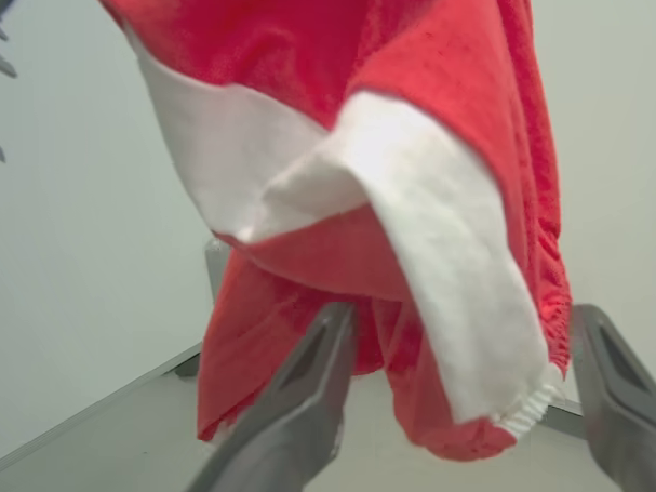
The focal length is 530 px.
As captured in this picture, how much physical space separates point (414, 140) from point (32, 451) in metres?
0.811

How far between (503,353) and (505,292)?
0.045 feet

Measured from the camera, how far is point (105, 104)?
28.33 inches

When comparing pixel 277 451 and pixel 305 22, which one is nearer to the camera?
pixel 277 451

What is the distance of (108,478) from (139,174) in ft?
1.385

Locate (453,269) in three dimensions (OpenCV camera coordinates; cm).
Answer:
(2.3, 0.4, 9.6)

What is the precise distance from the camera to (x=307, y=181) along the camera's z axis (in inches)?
4.16

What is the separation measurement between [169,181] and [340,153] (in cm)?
75.5

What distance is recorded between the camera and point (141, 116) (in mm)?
760

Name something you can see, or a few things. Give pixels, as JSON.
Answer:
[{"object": "hanging garment", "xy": [358, 26]}]

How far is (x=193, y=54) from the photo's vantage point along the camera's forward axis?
0.410 feet

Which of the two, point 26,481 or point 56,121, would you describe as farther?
point 26,481

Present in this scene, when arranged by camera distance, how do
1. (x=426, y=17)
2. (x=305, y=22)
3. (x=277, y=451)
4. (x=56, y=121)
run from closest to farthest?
(x=277, y=451)
(x=426, y=17)
(x=305, y=22)
(x=56, y=121)

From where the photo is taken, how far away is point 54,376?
2.449ft

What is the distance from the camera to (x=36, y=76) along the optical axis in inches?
25.65

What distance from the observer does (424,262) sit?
3.72 inches

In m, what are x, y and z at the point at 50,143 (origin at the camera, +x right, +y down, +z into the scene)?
(-0.309, -0.115, 0.680)

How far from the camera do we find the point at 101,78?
27.80 inches
